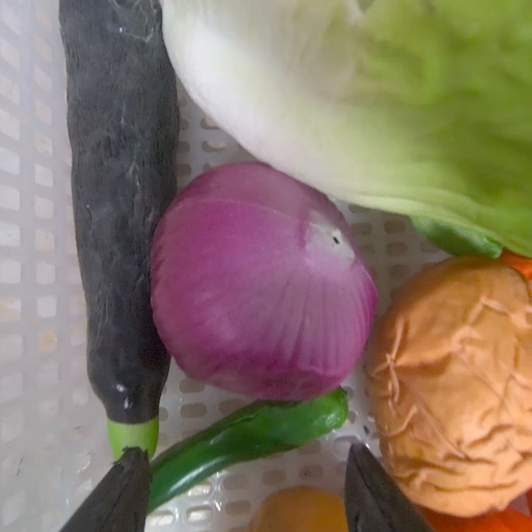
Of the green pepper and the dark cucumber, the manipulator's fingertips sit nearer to the green pepper.
